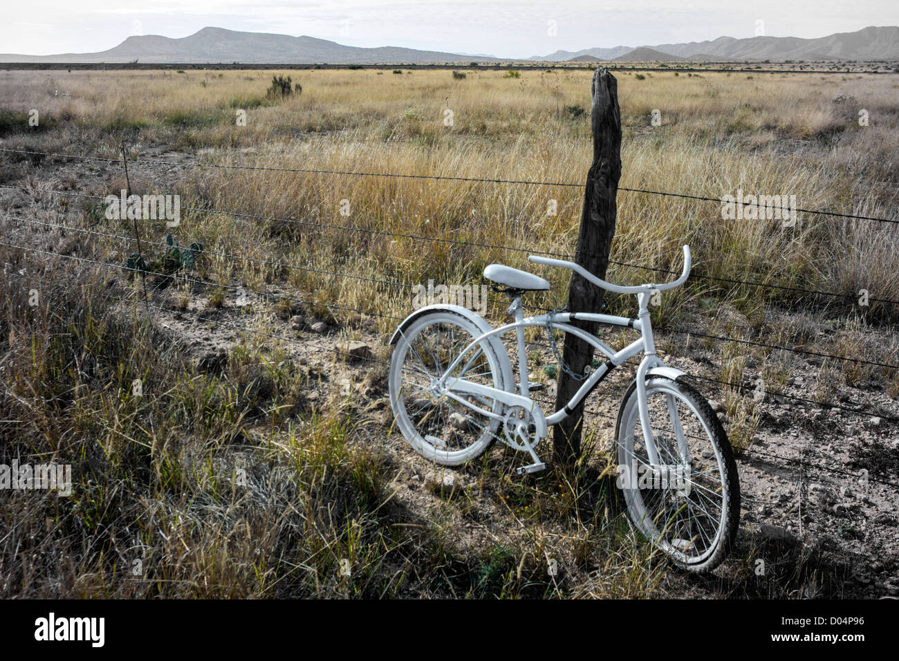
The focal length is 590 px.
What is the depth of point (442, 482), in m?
3.033
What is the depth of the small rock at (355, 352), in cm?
429.7
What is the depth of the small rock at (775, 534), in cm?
274.8
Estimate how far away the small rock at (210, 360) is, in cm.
404.7
